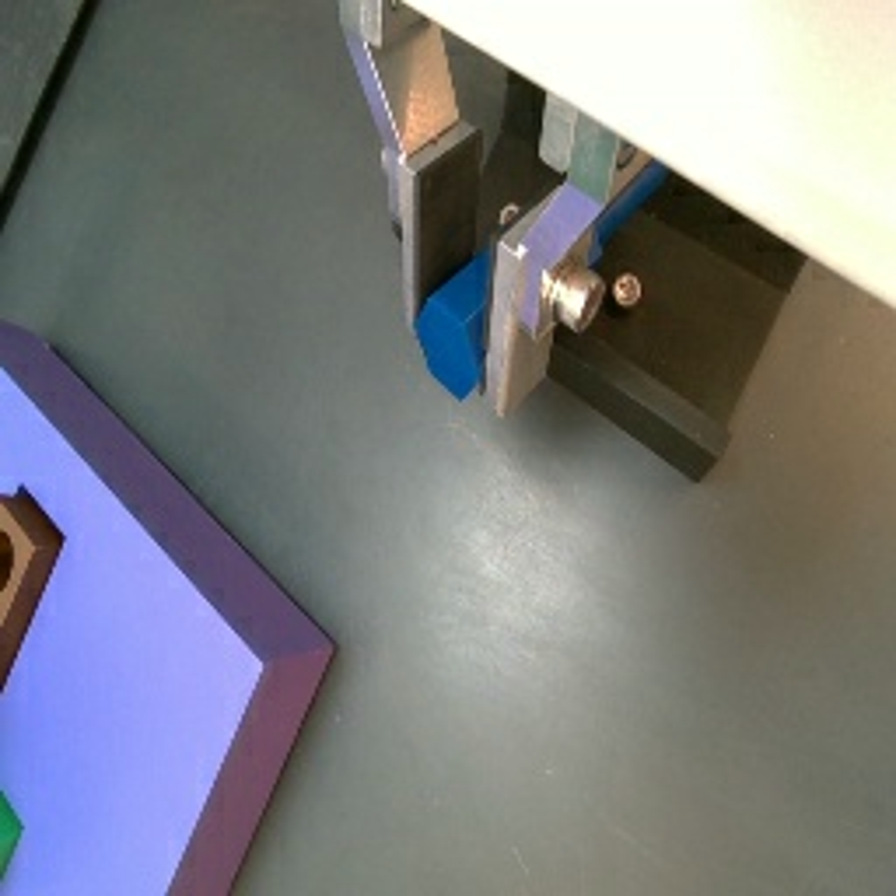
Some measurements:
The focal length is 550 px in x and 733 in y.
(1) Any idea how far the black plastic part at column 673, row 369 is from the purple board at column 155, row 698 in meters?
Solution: The 3D distance between the black plastic part at column 673, row 369 and the purple board at column 155, row 698 comes to 0.207 m.
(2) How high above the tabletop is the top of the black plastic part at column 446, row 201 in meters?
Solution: The top of the black plastic part at column 446, row 201 is 0.097 m above the tabletop.
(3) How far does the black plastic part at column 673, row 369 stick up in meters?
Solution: The black plastic part at column 673, row 369 rises 0.048 m from the tabletop.
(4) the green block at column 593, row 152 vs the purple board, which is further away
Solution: Looking at the green block at column 593, row 152 and the purple board, the one further back is the purple board.
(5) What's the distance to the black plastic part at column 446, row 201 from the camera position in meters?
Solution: The photo places the black plastic part at column 446, row 201 at a depth of 0.142 m.
